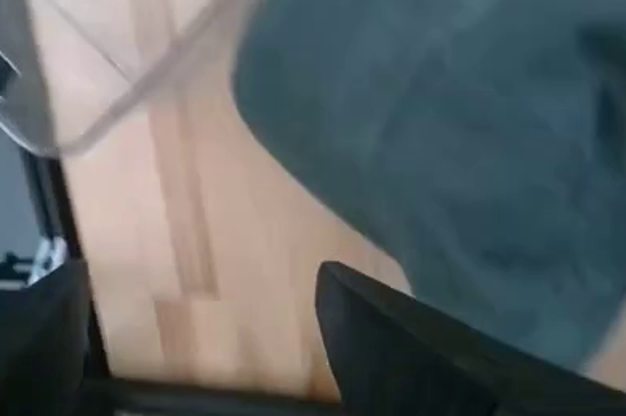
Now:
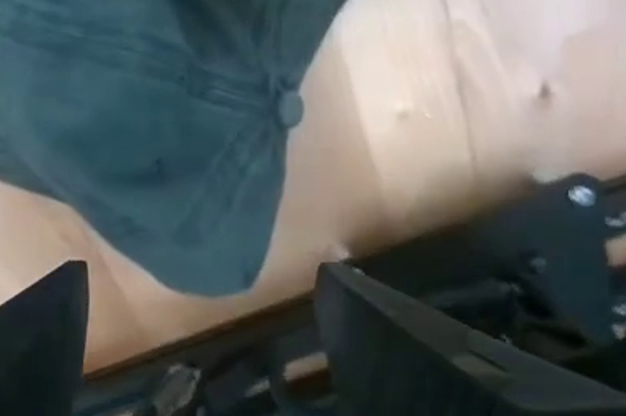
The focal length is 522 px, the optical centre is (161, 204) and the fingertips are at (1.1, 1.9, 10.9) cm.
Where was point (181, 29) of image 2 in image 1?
[594, 140]
